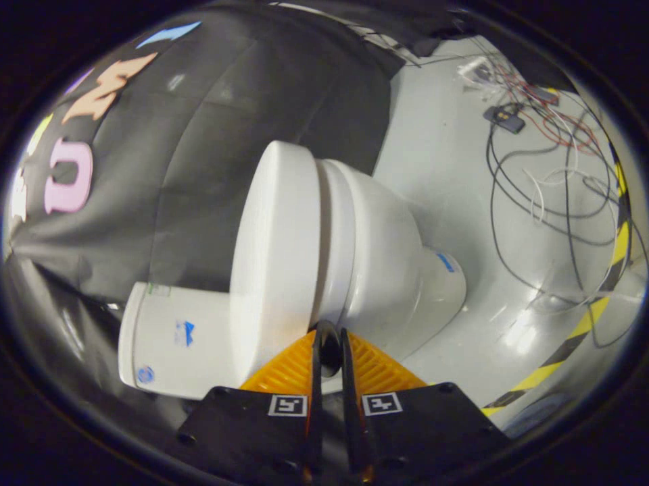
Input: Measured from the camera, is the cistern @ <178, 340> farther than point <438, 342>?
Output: No
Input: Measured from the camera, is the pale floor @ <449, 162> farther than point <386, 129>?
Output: No
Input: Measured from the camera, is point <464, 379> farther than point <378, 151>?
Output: No
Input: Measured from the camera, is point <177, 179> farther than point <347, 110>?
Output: No
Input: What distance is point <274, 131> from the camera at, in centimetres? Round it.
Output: 61 cm
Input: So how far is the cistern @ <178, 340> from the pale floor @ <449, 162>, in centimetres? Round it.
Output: 89 cm
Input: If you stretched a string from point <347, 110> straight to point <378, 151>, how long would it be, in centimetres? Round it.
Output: 23 cm
